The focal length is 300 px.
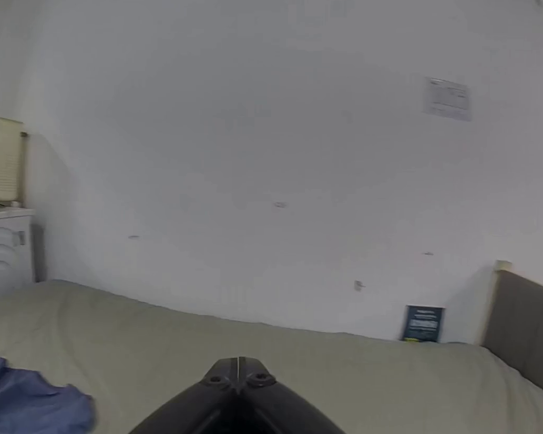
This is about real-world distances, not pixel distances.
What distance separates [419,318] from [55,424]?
126.3cm

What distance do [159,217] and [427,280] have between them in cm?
115.5

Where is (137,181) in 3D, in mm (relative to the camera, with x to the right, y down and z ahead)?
(-594, -165, 1236)

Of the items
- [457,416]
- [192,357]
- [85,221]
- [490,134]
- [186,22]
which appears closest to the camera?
[457,416]

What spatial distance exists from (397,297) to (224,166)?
0.876 m

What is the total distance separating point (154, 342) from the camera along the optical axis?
82.7cm

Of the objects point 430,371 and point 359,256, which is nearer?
point 430,371

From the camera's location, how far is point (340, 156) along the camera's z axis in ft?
3.687

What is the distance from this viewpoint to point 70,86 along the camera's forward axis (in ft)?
4.167

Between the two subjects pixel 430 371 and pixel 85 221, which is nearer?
pixel 430 371

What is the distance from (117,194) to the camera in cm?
125.4

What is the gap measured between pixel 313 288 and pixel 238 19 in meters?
1.198

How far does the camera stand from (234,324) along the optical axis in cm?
107.3

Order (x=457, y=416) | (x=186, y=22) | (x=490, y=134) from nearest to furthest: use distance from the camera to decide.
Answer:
(x=457, y=416) → (x=490, y=134) → (x=186, y=22)

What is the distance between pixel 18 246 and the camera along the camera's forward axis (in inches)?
43.44

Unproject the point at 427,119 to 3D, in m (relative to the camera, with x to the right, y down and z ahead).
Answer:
(0.634, -0.394, 1.071)

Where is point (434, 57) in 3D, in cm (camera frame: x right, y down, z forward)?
(70.6, -67.8, 104.7)

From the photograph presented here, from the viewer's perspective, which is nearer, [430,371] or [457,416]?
[457,416]

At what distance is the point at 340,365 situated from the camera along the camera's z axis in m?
0.832

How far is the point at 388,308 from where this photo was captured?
112.3 centimetres

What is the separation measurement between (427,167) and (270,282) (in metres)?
0.776

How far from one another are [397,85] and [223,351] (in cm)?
117.6

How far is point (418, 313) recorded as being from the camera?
1.105 m
